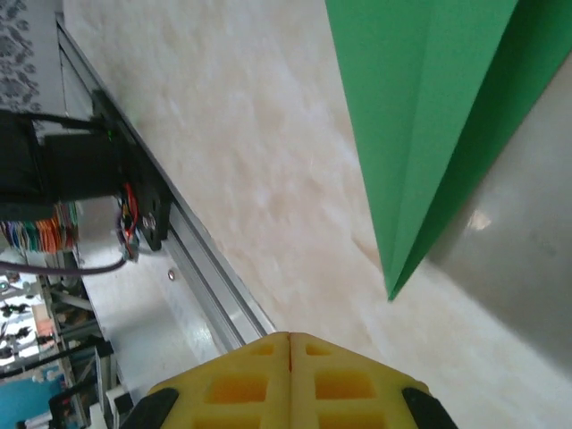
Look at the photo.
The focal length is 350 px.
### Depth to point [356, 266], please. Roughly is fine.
5 in

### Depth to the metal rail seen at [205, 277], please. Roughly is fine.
10 in

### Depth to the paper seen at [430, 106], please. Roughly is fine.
4 in

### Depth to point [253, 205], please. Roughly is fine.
7 in

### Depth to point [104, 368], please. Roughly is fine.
27 in

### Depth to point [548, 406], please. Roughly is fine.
4 in

